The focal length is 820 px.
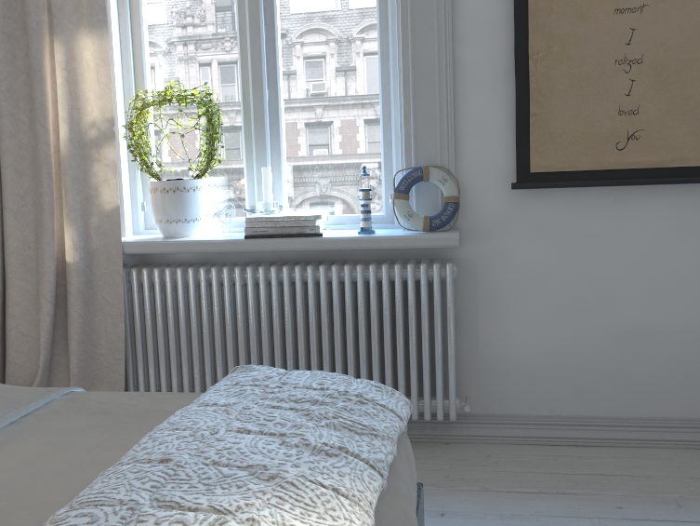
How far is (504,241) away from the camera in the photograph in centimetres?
288

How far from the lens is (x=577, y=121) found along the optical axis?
2.76 m

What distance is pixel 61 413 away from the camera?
160 cm

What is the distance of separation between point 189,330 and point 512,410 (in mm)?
1193

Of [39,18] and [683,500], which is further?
[39,18]

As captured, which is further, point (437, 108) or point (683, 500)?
point (437, 108)

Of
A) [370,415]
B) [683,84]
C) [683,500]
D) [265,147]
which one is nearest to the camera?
[370,415]

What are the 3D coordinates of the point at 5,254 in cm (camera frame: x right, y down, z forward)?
(-122, -3, 286)

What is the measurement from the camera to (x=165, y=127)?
3.13m

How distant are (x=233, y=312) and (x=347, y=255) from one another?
456 millimetres

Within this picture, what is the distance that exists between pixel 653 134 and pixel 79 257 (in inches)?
77.8

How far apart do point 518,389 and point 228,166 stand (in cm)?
134

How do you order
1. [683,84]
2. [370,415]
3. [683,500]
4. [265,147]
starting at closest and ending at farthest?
1. [370,415]
2. [683,500]
3. [683,84]
4. [265,147]

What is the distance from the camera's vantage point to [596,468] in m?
2.67

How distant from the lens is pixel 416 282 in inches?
116

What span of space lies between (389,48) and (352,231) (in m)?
0.66

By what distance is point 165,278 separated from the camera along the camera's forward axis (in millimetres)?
2930

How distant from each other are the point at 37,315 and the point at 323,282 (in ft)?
3.36

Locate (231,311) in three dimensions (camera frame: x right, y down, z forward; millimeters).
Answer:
(-424, 174, 2947)

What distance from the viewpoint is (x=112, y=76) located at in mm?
3012

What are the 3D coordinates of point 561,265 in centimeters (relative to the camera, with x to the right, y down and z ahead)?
(73, 1, 286)

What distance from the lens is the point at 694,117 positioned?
270 centimetres
